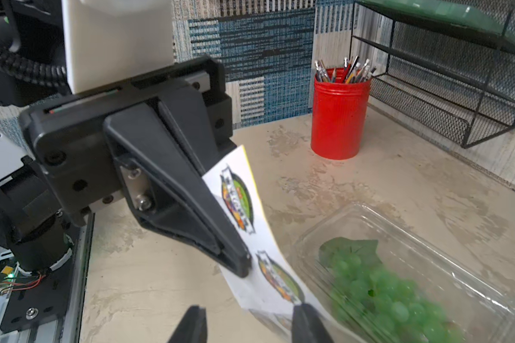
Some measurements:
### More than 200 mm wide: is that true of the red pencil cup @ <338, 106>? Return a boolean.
False

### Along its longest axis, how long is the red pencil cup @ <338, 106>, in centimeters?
15 cm

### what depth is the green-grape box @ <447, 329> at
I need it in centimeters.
29 cm

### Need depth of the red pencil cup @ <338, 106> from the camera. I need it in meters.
0.56 m

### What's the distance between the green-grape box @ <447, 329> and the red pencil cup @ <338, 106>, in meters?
0.38 m

